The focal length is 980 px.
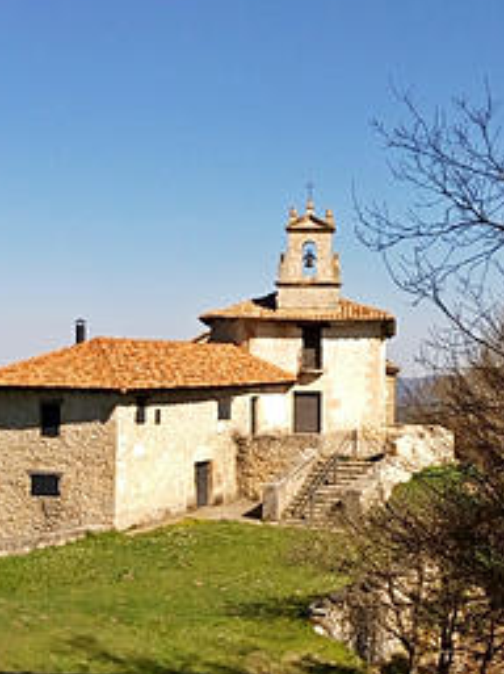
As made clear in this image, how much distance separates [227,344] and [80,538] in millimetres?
12684

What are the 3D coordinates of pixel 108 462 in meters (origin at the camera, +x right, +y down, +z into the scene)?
(-4.35, 3.85, 29.83)

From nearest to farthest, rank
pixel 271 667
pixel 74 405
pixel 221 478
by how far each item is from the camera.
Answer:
pixel 271 667
pixel 74 405
pixel 221 478

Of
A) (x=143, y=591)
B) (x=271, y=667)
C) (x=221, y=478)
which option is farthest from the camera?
(x=221, y=478)

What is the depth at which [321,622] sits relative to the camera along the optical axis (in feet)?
69.0

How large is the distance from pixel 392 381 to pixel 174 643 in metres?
31.8

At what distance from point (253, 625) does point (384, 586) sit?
153 inches

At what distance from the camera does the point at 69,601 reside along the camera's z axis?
2130cm

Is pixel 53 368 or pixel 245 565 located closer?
pixel 245 565

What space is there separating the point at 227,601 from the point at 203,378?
1290 cm

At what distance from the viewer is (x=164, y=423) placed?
32.2 m

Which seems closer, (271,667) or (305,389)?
(271,667)

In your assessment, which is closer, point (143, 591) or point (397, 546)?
point (397, 546)

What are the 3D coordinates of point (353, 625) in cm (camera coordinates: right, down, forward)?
(220, 632, 2153)

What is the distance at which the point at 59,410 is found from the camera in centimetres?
3039

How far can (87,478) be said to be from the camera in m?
30.1

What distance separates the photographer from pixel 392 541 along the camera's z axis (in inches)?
600

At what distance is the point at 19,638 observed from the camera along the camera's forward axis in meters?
18.1

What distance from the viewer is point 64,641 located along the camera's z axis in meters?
18.2

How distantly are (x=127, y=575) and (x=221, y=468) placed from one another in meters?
12.1

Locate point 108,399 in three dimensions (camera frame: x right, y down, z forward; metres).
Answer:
(-4.35, 1.94, 29.82)

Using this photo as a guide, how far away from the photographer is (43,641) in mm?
18007

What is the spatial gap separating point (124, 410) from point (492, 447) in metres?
19.1
